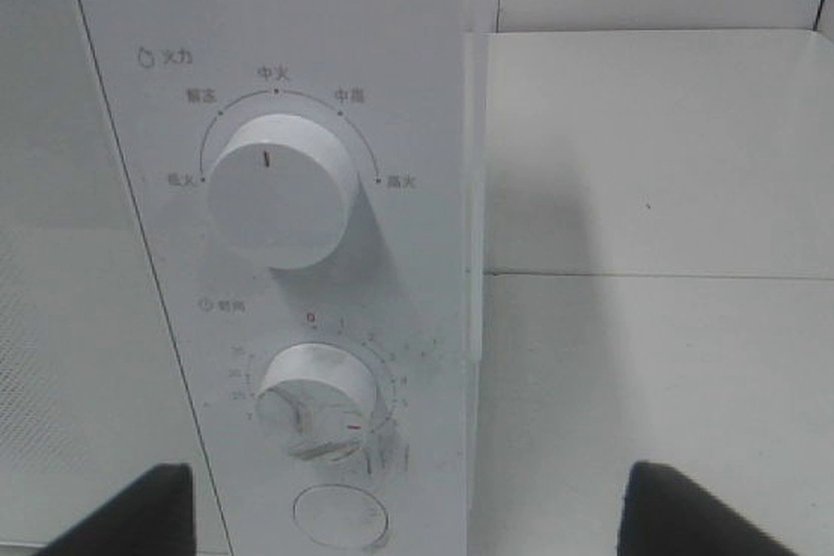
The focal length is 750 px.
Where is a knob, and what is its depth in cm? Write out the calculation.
Position in the image: (283, 178)
Opposite edges: (242, 254), (325, 129)
Size in the image = √((325 − 242)² + (254 − 129)²) = 150 px
Real size ≈ 3.9 cm
Distance = focal length × real size ÷ size in the image = 750 × 3.9 ÷ 150 = 19.5 cm
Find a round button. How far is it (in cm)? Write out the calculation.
Position in the image: (337, 516)
Opposite edges: (295, 516), (387, 516)
Size in the image = 387 − 295 = 92 px
Real size ≈ 3.5 cm
Distance = focal length × real size ÷ size in the image = 750 × 3.5 ÷ 92 = 28.5 cm
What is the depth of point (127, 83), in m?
0.192
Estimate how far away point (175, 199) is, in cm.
21.0
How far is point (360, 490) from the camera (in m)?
0.271
